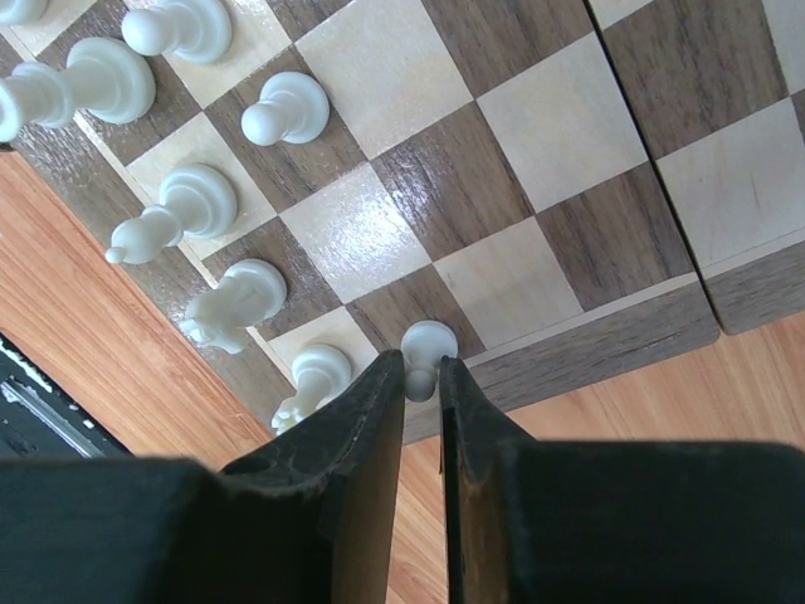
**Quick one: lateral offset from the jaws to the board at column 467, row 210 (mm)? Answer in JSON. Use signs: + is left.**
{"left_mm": -12}

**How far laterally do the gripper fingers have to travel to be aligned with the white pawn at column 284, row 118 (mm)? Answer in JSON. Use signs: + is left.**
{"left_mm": 27}

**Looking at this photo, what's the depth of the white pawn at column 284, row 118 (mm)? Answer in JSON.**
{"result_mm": 113}

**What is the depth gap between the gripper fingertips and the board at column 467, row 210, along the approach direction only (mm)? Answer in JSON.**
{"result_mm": 21}

